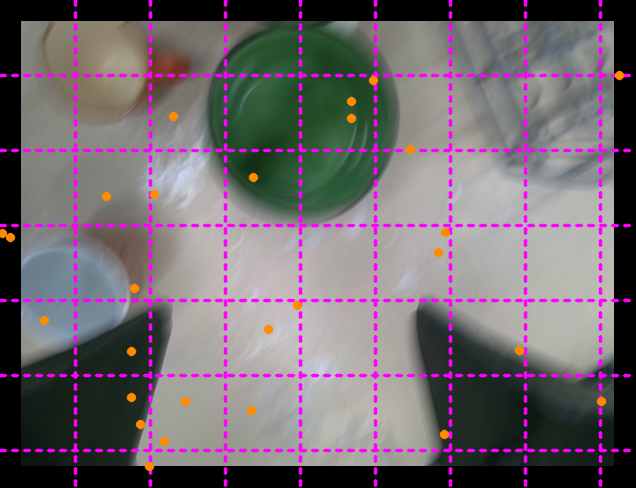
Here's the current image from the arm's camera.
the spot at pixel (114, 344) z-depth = 4.2 in
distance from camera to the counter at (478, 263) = 14.3 in
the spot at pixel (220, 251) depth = 13.4 in
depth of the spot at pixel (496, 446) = 3.3 in
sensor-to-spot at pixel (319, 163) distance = 12.6 in
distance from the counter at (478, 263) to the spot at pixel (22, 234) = 14.9 in
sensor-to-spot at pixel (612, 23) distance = 12.6 in
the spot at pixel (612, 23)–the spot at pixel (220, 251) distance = 14.0 in
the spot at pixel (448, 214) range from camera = 13.8 in
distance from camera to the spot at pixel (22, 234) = 12.7 in
